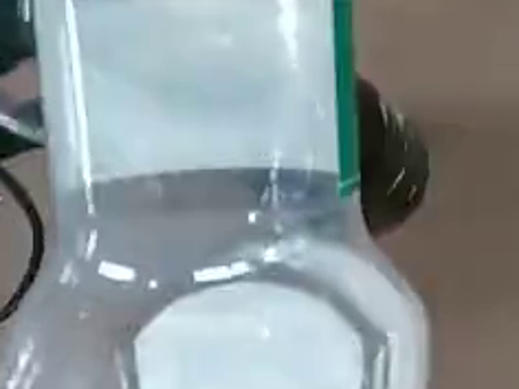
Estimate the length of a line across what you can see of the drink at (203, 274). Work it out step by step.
Actual size ≈ 4.7 cm
Endpoints: (40, 274), (401, 274)
Apparent size = 401 − 40 = 361 px
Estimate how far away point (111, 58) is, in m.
0.102
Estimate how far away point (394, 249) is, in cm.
61.2
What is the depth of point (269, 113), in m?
0.104
